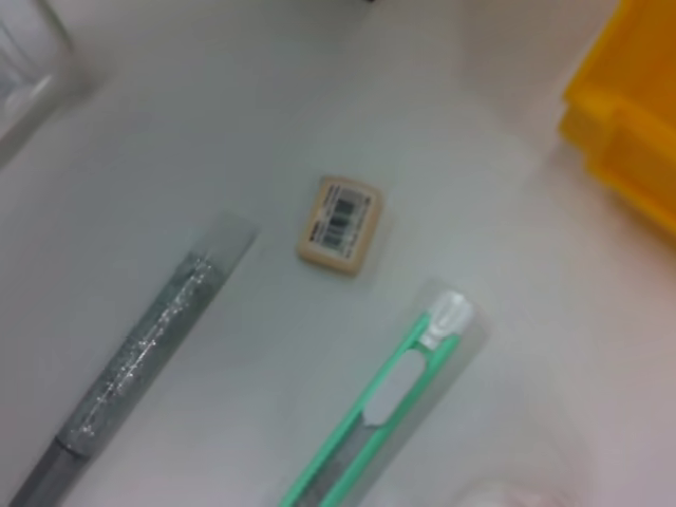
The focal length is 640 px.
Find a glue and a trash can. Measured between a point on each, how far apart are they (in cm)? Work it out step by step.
Glue: at (138, 370), depth ≈ 22.4 cm
Trash can: at (628, 138), depth ≈ 17.9 cm
Offset across the image ≈ 16.7 cm
Depth offset = 22.4 - 17.9 = 4.5 cm
Distance = sqrt(offset across the image^2 + depth offset^2) = sqrt(16.7^2 + 4.5^2) = 17.3 cm
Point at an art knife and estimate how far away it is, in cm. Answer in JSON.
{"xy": [380, 413], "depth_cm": 20.6}
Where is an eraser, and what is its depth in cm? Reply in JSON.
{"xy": [338, 224], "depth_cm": 22.3}
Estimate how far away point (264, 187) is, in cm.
24.1
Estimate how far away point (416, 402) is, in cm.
21.6
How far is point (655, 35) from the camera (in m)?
0.194
